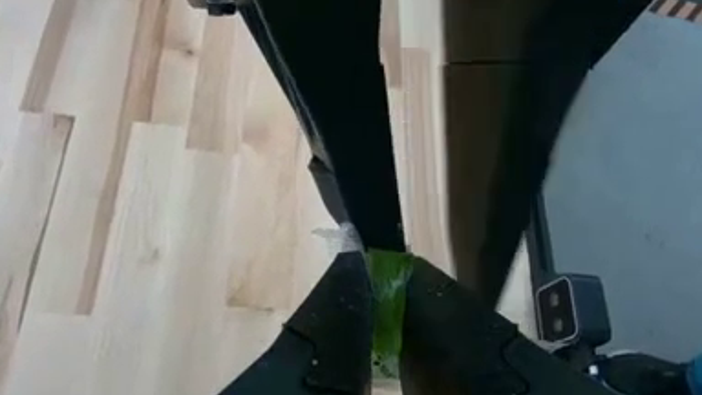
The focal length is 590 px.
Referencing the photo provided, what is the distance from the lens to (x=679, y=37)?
2087 mm

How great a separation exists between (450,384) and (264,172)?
1.321 feet

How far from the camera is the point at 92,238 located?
0.415 metres

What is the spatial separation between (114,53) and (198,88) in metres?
0.078

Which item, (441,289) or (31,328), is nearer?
(441,289)

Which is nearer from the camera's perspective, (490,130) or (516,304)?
(490,130)

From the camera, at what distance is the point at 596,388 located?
63mm

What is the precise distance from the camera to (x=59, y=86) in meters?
0.461

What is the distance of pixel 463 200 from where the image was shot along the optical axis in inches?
4.87

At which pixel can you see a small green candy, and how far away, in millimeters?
(384, 298), 91 millimeters

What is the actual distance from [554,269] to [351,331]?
1.402 ft

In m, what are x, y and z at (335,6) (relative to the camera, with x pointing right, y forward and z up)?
(-0.002, 0.088, 0.029)

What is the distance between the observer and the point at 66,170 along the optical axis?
1.420 ft

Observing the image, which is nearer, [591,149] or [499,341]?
[499,341]

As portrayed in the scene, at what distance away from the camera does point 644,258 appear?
5.434ft

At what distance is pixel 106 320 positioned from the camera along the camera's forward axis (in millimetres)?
393

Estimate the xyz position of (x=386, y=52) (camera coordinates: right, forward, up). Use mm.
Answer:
(32, 536, 132)

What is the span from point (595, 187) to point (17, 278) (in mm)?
1630
